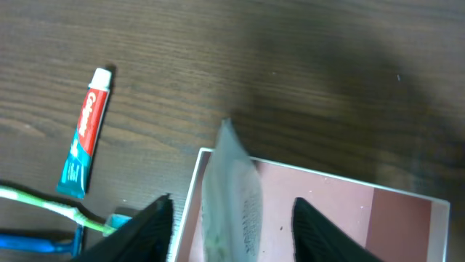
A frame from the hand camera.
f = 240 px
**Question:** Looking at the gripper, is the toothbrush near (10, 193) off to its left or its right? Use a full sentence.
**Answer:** The toothbrush near (10, 193) lies to the gripper's left.

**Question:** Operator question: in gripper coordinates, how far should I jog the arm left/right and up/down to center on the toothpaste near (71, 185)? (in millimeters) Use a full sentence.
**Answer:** To line the gripper up with the toothpaste near (71, 185) in its own frame, it should move 178 millimetres to the left and 94 millimetres down.

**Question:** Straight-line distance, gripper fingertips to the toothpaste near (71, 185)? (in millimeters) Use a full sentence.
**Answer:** The gap between the jaw tips and the toothpaste is about 245 millimetres.

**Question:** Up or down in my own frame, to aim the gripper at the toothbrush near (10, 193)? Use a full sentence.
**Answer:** In the tool frame, pointing straight at the toothbrush near (10, 193) requires the gripper to move down.

